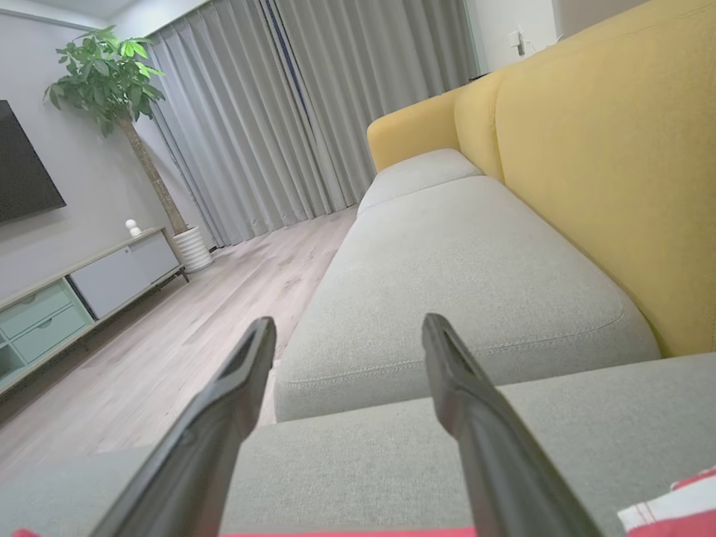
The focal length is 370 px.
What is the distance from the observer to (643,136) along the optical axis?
45.3 centimetres

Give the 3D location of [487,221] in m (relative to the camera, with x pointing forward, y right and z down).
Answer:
(0.863, 0.295, -0.107)

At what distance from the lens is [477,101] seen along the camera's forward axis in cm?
157.7

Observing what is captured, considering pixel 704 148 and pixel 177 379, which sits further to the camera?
pixel 177 379

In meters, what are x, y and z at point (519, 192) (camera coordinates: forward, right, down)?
(1.159, 0.492, -0.229)

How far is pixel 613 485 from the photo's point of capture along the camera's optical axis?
0.238 m

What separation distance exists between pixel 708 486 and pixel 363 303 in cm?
51.3

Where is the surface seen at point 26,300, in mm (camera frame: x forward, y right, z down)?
(1800, -1722, 160)

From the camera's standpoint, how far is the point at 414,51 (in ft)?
10.391

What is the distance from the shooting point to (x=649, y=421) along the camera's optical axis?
28.2 cm

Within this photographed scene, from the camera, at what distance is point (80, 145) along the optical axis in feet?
8.942

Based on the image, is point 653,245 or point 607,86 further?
point 607,86

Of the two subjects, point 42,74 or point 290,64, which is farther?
point 290,64

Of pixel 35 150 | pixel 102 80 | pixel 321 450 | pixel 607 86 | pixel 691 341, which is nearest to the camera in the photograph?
pixel 321 450

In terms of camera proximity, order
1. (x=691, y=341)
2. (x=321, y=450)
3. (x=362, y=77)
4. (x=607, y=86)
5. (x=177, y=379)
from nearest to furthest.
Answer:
(x=321, y=450), (x=691, y=341), (x=607, y=86), (x=177, y=379), (x=362, y=77)

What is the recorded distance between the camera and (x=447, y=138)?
250.8 cm

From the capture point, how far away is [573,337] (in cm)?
46.5

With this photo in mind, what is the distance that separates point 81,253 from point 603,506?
3.081 meters

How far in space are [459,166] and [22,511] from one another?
5.685 feet

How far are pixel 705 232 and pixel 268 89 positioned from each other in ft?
11.910

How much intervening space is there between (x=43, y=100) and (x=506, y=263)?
3.338 meters

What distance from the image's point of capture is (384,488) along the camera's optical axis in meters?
0.287

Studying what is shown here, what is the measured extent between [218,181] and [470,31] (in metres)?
2.628
